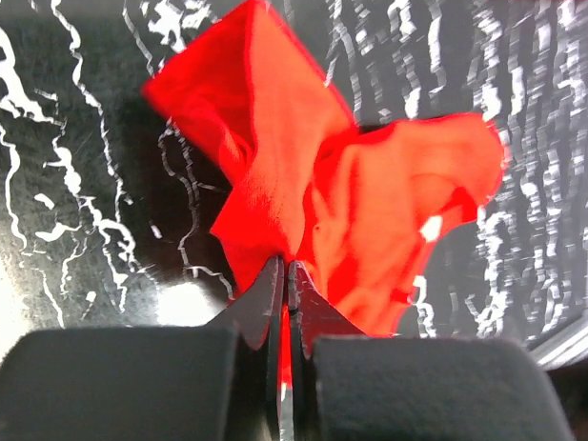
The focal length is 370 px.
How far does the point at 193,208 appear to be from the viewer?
10.67 inches

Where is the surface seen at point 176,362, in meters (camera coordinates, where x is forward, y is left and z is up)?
(0.031, 0.010, -0.012)

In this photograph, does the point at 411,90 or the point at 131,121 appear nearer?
the point at 131,121

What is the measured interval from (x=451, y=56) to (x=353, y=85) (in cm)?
13.4

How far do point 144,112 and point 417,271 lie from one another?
0.989ft

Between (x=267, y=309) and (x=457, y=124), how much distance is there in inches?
13.88

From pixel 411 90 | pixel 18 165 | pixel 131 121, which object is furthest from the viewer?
pixel 411 90

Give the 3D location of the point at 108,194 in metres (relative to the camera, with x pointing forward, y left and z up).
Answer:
(0.242, 0.122, 0.017)

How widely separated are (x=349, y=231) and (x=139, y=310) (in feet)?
0.58

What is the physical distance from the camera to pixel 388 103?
0.35m

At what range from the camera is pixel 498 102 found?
0.43 meters

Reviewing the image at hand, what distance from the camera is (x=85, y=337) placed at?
33 mm

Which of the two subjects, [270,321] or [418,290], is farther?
[418,290]

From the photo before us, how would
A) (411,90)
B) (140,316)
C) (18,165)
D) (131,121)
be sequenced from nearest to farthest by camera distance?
(18,165), (131,121), (140,316), (411,90)

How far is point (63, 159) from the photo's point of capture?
0.23 metres

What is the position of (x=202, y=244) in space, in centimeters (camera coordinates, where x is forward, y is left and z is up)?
(27.8, 6.8, -1.8)

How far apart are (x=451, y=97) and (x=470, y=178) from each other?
0.287 feet

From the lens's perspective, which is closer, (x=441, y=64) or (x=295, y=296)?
(x=295, y=296)

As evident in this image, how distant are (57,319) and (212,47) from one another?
0.20m

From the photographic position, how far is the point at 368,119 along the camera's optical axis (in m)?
0.34

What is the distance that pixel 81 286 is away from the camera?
24.1 cm

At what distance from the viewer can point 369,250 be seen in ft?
1.10

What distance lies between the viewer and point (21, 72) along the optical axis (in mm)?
211
